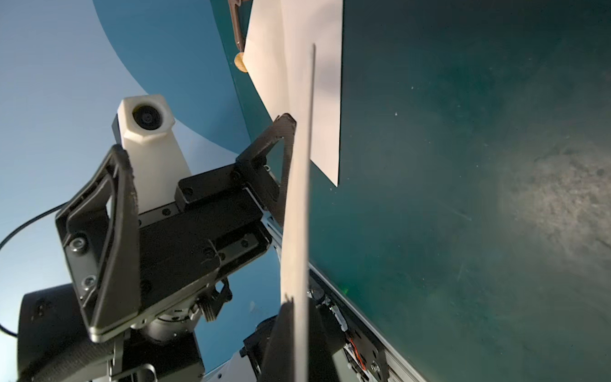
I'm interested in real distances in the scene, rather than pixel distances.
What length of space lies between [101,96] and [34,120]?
0.118 metres

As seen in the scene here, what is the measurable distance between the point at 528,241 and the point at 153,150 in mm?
237

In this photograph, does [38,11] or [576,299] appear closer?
[576,299]

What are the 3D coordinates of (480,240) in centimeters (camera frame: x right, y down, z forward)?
(11.6, 2.9, 21.7)

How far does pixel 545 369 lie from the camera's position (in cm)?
21.6

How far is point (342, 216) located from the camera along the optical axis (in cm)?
38.4

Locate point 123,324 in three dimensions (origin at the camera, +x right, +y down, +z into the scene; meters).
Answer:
(-0.090, 0.060, 0.156)

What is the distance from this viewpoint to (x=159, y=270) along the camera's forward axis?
0.555 feet

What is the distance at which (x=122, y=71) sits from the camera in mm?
559

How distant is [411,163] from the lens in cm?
24.4

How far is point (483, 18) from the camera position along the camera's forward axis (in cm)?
15.6

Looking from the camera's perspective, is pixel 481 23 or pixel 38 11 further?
pixel 38 11

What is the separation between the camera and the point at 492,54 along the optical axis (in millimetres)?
159

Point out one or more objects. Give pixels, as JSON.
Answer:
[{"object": "folded paper", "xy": [299, 224]}]

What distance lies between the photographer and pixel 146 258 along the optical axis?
16.9 cm

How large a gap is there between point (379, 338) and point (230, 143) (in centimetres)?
45.6

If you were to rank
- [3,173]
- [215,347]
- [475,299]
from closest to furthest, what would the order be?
[475,299] < [3,173] < [215,347]

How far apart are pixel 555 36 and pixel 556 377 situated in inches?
7.42
